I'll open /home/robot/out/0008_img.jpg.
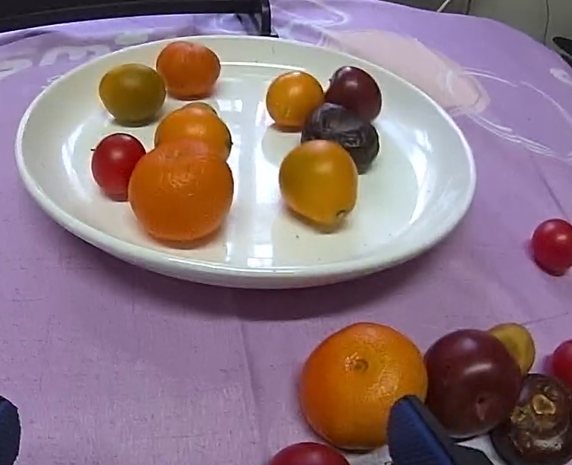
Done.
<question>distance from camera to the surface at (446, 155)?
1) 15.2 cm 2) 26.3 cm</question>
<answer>2</answer>
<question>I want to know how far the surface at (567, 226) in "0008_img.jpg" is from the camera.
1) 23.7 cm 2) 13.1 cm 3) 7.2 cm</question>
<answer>1</answer>
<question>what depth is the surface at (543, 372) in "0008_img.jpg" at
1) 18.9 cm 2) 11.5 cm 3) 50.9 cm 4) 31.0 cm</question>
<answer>1</answer>
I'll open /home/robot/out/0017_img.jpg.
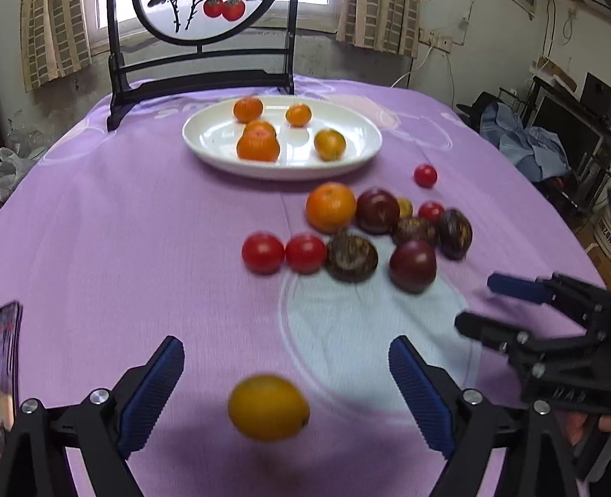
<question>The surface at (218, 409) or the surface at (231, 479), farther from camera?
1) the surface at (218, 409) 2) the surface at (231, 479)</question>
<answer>1</answer>
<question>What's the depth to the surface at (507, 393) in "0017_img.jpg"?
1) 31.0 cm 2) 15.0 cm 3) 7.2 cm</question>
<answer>2</answer>
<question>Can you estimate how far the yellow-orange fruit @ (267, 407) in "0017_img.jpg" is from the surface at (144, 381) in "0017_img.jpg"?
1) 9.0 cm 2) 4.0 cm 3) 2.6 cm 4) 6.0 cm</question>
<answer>4</answer>
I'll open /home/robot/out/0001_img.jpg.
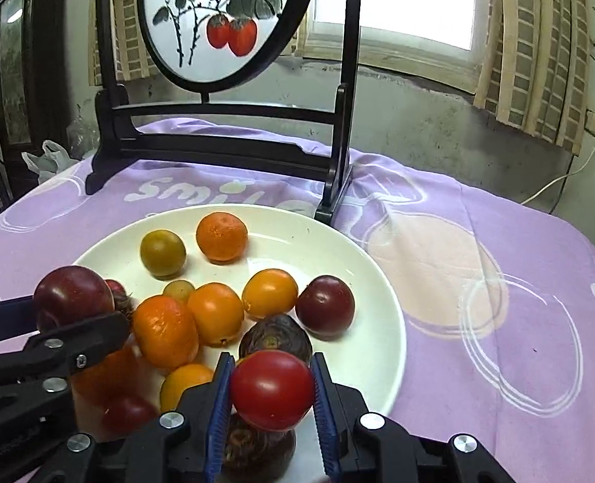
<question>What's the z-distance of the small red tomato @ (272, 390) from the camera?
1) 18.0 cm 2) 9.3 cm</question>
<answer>2</answer>
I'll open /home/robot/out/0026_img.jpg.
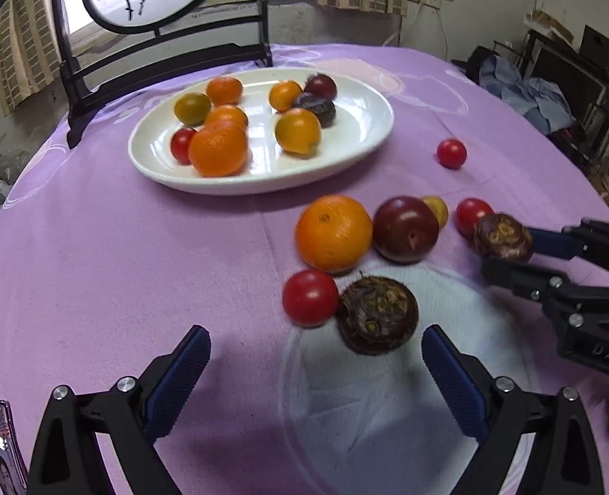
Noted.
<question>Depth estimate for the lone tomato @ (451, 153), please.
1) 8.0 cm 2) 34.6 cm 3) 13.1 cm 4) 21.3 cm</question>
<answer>4</answer>
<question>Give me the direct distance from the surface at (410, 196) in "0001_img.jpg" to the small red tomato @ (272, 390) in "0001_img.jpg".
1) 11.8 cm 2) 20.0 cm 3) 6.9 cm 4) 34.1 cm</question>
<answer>4</answer>
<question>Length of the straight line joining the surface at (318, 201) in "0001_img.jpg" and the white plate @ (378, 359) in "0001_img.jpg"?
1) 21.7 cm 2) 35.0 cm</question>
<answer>1</answer>
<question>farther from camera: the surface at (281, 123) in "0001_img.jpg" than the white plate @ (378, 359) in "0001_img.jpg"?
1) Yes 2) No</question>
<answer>1</answer>
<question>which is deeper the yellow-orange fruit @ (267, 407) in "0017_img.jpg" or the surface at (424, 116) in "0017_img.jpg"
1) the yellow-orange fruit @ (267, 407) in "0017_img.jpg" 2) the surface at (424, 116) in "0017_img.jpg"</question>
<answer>2</answer>
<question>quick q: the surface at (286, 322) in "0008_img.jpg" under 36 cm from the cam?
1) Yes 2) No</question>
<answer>1</answer>
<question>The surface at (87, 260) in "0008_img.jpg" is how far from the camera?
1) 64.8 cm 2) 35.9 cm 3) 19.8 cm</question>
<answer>3</answer>
